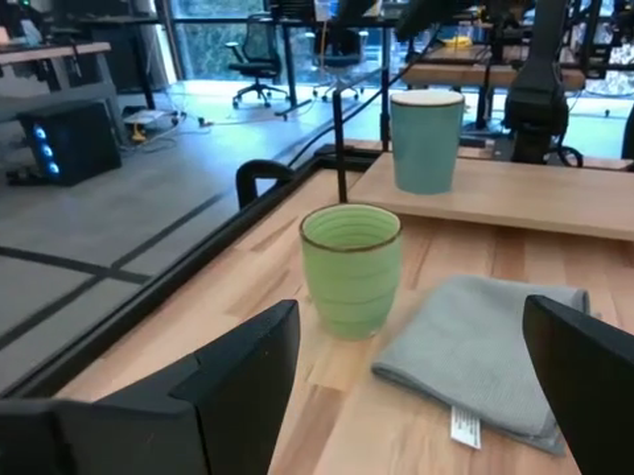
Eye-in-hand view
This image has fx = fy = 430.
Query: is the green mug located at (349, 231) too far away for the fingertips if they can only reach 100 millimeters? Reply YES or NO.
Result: YES.
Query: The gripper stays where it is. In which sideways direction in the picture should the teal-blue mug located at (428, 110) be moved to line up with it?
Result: Left.
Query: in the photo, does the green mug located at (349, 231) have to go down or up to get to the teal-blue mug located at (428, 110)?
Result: Up.
